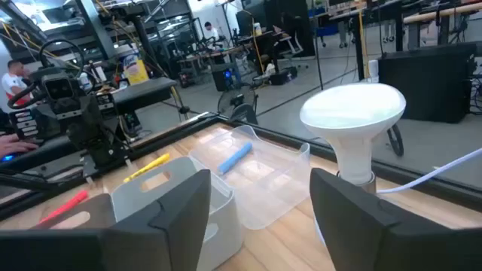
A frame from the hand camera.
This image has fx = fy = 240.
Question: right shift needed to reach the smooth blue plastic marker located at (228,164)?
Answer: No

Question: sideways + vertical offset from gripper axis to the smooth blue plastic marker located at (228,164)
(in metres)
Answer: Left: 0.037 metres / down: 0.184 metres

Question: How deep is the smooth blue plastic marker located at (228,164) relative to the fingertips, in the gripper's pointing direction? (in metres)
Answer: 0.373 metres

